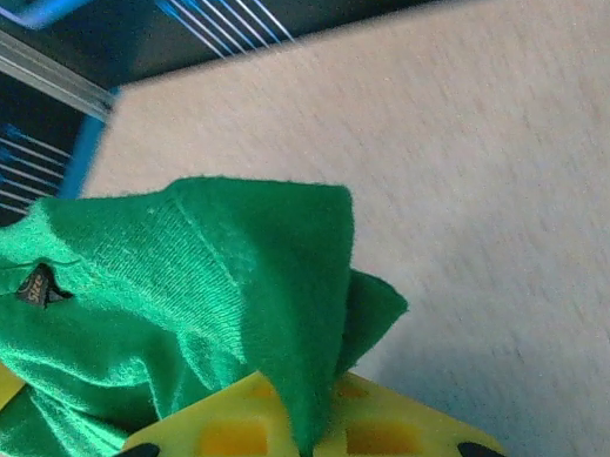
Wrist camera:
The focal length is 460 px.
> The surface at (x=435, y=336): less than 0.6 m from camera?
Yes.
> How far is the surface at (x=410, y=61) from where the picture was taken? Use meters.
Approx. 0.373 m.
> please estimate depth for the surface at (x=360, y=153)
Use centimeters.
Approx. 37.6 cm.
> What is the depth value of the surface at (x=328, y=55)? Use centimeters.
Approx. 43.5 cm.
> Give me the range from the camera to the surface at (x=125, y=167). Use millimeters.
Approx. 610 mm.
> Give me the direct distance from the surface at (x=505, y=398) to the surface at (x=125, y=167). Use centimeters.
Approx. 52.9 cm.
